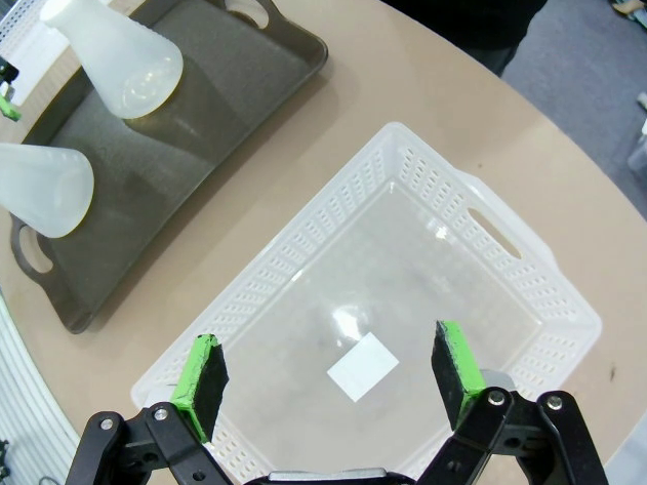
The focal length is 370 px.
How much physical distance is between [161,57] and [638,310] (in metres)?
0.535

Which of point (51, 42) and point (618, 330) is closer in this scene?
point (618, 330)

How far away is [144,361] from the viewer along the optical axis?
328 millimetres

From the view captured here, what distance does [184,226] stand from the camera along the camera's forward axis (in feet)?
1.127

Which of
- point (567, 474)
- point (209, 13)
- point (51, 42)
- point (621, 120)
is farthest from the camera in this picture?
point (621, 120)

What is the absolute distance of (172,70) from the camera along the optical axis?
339 millimetres

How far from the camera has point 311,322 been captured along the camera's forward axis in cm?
30.9

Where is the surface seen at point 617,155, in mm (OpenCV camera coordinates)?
(1184, -360, 1130)

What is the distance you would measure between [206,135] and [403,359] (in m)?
0.281

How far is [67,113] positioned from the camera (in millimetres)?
390

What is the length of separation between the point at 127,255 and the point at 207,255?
0.093 metres

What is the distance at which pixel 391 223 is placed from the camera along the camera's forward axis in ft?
1.024

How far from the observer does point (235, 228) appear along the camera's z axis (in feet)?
1.100

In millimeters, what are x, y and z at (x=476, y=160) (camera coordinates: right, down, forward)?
(138, -75, 311)

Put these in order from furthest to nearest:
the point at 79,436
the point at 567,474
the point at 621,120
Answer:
1. the point at 621,120
2. the point at 79,436
3. the point at 567,474

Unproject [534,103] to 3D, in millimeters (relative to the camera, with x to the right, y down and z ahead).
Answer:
(824, -549, 1217)

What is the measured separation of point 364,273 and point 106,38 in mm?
315

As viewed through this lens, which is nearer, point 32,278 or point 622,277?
point 622,277

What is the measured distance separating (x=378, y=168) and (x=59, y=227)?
1.063 feet

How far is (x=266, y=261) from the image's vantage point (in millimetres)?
255

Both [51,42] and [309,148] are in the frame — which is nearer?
[309,148]

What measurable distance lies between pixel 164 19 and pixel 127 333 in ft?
1.271

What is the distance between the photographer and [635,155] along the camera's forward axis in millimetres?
1069
